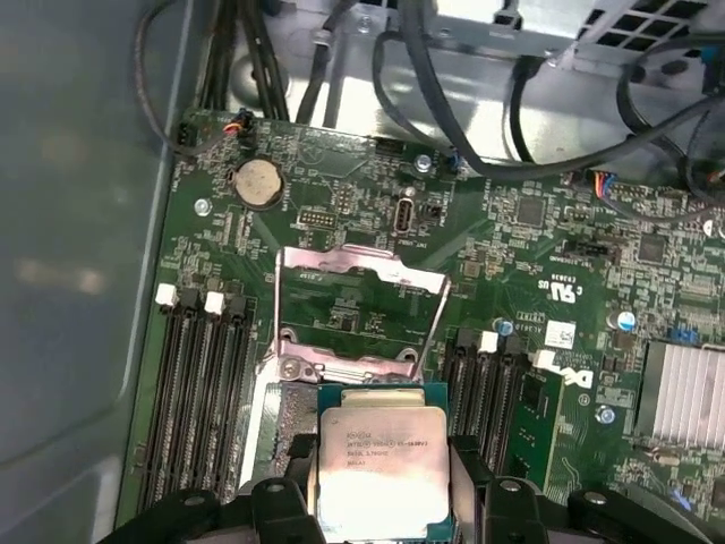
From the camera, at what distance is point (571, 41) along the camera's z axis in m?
0.124

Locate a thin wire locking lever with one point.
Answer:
(278, 297)

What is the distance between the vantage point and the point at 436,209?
198 mm

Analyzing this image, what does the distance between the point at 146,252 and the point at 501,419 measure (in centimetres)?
17.2

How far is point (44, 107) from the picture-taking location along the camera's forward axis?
0.402ft

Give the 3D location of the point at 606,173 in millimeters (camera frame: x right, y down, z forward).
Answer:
(103, -43, 186)

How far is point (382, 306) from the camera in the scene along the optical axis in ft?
0.664

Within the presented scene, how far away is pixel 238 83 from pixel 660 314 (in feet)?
0.744

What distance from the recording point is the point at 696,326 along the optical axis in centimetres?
20.4

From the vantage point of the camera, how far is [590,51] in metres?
0.214

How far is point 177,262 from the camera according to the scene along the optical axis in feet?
0.662

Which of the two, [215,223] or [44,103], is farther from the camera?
[215,223]

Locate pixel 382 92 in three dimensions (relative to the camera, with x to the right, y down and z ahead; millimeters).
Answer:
(11, -88, 213)

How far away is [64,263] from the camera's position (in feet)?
0.467

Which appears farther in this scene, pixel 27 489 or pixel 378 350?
pixel 378 350

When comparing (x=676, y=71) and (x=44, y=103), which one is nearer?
(x=44, y=103)

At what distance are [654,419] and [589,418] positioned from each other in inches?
1.00

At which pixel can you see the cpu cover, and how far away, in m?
(357, 264), 0.201 m

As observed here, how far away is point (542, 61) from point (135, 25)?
17.3 cm
